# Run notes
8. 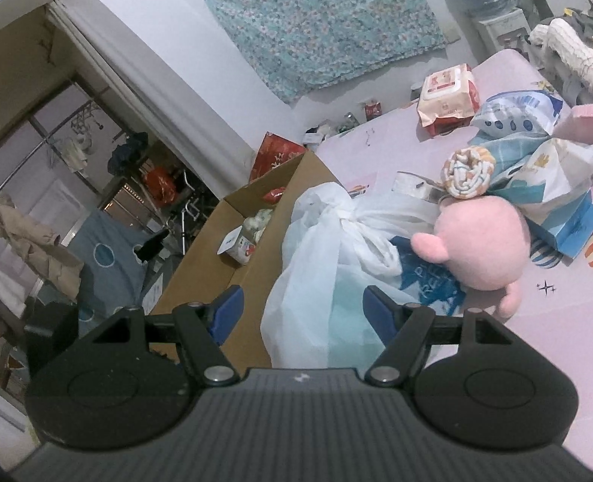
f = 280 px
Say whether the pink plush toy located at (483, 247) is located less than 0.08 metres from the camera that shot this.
no
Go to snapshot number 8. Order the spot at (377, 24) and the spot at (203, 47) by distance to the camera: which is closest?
Closer: the spot at (377, 24)
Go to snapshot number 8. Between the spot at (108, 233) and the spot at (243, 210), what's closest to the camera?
The nearer one is the spot at (243, 210).
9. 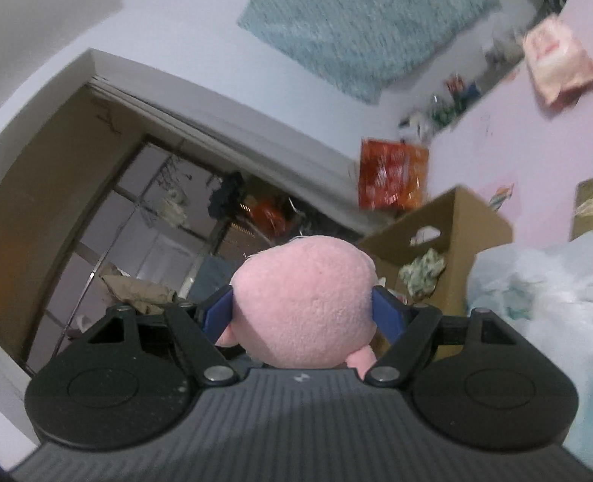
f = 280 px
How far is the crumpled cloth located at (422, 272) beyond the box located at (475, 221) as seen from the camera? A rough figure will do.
Around 0.1 metres, I think.
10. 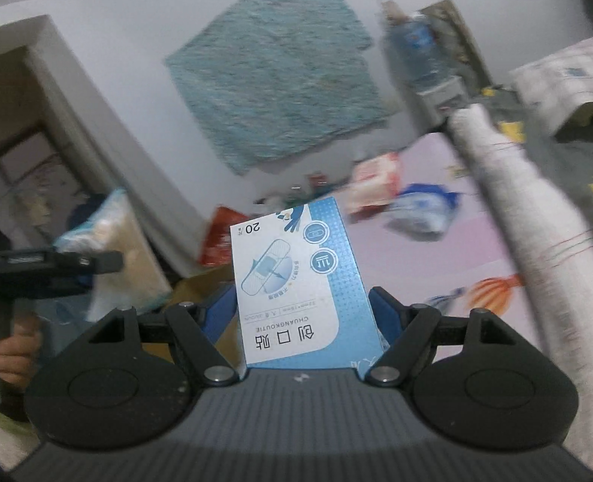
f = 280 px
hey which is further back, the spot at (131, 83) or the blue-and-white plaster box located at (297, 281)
the spot at (131, 83)
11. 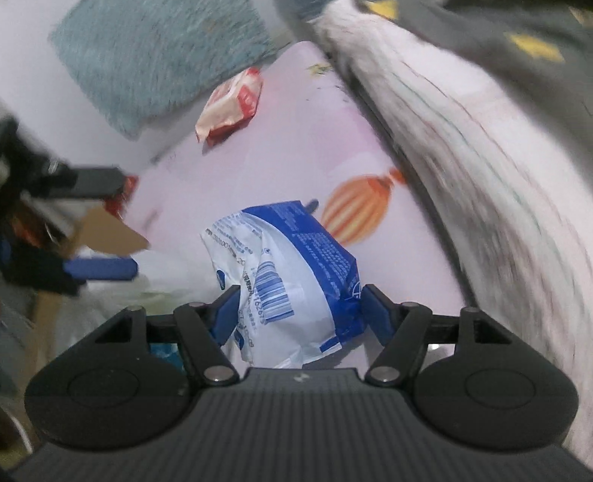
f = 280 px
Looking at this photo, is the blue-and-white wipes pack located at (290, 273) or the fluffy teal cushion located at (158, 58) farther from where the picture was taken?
The fluffy teal cushion is deeper.
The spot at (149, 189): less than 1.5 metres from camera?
yes
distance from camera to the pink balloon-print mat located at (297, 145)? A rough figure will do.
Looks like 0.3 metres.
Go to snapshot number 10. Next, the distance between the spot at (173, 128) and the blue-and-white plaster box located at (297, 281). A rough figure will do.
Just about 2.2 metres.
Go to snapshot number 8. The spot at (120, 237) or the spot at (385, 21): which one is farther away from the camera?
The spot at (120, 237) is the farther one.
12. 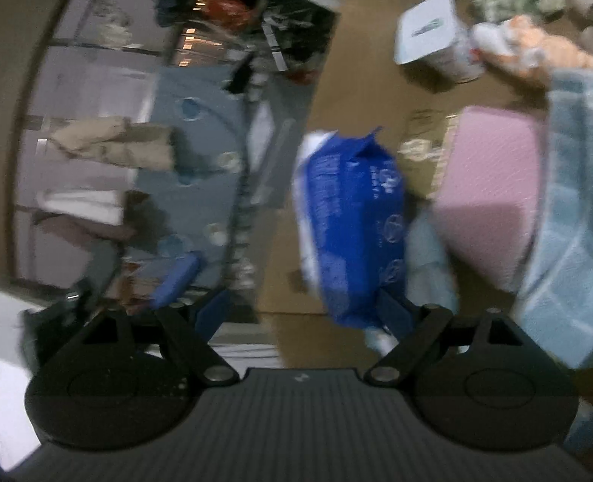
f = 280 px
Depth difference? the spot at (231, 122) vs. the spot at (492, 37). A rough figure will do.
The spot at (231, 122) is 1.8 metres farther back.
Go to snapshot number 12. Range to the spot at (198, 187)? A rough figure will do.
Close to 2.0 metres.
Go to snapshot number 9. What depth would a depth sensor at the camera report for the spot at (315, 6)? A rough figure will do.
Maybe 1.2 metres.
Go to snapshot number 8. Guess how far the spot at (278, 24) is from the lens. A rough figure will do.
It's 1.4 metres away.
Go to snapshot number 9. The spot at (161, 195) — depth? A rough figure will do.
About 3.0 metres.
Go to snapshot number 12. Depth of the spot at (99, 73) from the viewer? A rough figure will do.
I'd estimate 1.9 metres.
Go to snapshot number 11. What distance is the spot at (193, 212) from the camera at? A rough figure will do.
I'd estimate 0.4 metres.
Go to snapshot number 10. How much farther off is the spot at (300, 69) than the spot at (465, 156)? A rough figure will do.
Close to 1.1 metres.
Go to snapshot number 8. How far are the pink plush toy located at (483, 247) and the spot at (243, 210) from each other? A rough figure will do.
Best guess: 0.5 metres.
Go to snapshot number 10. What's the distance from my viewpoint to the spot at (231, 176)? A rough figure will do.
Depth: 2.2 metres.
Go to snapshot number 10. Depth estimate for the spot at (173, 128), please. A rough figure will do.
It's roughly 1.9 metres from the lens.
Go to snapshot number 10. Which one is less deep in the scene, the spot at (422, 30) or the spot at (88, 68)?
Pretty sure it's the spot at (422, 30).
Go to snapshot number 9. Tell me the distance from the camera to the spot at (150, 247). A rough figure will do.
The camera is 2.9 metres from the spot at (150, 247).
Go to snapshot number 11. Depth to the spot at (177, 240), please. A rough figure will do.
The camera is 0.4 metres from the spot at (177, 240).
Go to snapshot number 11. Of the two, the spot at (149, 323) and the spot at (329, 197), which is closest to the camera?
The spot at (149, 323).
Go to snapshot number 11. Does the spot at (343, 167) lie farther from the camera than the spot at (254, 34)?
no
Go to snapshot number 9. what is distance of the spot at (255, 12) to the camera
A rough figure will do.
The depth is 1.3 metres.
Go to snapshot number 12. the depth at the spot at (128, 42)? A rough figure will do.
Roughly 1.8 metres.
